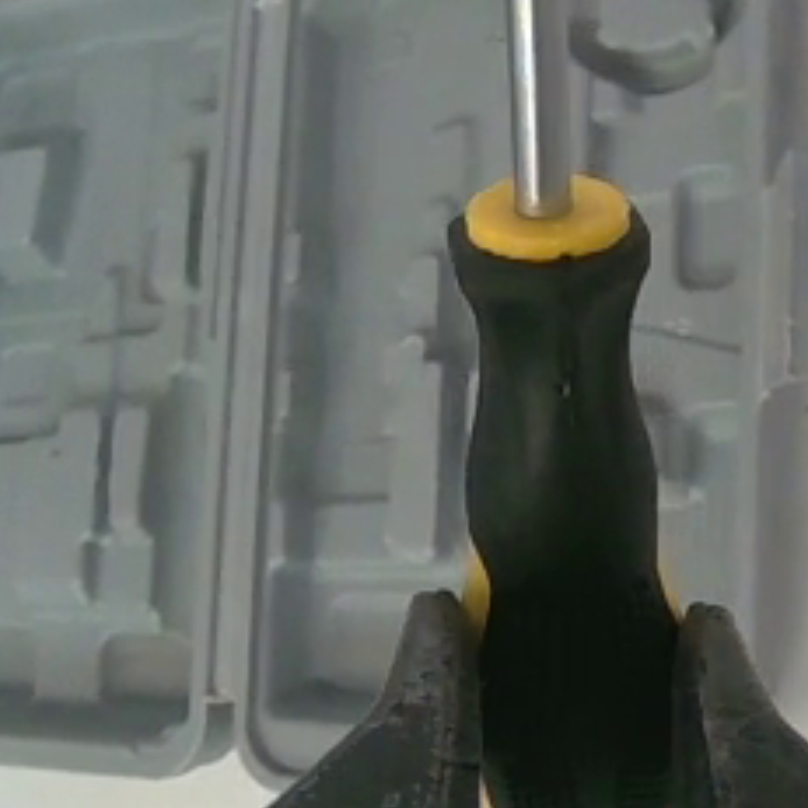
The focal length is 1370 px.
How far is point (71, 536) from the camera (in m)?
0.35
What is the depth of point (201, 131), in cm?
34.6
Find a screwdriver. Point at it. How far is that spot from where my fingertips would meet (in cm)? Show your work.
Where the fingertips would meet: at (588, 626), depth ≈ 14.9 cm
Screwdriver: at (575, 620), depth ≈ 13.0 cm
Forward = object depth - fingertip depth = 13.0 - 14.9 = -1.9 cm
Right of the fingertips ≈ -0.1 cm
Down from the fingertips ≈ -0.3 cm
Distance = sqrt(forward^2 + right^2 + down^2) = sqrt((-1.9)^2 + (-0.1)^2 + (-0.3)^2) = 1.9 cm
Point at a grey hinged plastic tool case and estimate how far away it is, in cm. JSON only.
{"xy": [187, 176], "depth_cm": 34.6}
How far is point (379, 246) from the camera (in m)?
0.32
